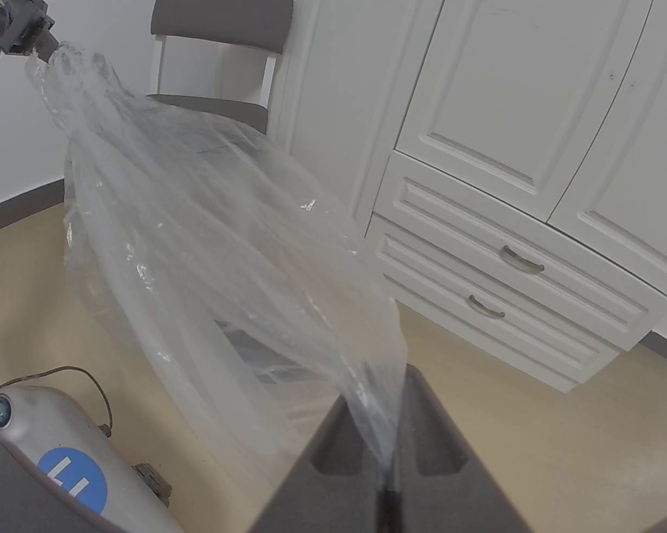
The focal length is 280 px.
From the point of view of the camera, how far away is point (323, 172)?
0.796m

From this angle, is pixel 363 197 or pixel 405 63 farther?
pixel 363 197

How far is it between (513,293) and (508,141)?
0.377 metres

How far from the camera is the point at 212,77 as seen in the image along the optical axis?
2.902 ft

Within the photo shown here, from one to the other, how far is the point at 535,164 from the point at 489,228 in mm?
177

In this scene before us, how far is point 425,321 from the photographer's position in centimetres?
84.4

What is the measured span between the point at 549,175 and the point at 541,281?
0.253 metres

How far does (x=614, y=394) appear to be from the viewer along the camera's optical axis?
2.164 ft

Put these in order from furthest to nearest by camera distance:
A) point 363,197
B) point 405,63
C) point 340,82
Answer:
1. point 363,197
2. point 340,82
3. point 405,63

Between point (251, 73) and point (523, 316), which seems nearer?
point (523, 316)

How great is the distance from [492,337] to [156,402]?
85.9cm

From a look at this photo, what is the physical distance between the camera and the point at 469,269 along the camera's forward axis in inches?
26.11

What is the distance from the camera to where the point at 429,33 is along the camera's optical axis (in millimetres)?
442

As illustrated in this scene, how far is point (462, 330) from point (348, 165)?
0.588 metres

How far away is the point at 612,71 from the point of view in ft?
0.896

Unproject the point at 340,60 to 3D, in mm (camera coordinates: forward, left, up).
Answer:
(590, -3, 510)

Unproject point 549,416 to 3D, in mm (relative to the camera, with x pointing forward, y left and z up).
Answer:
(617, -587, -459)

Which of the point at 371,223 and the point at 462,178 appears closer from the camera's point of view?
the point at 462,178

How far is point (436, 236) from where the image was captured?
26.31 inches

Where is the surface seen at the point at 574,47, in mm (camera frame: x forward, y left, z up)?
(296, -435, 393)

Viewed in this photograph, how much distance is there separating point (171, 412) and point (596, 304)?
97.4 centimetres

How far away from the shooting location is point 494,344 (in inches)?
29.10

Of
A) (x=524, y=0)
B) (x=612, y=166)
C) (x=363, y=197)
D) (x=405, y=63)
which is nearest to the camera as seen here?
(x=524, y=0)
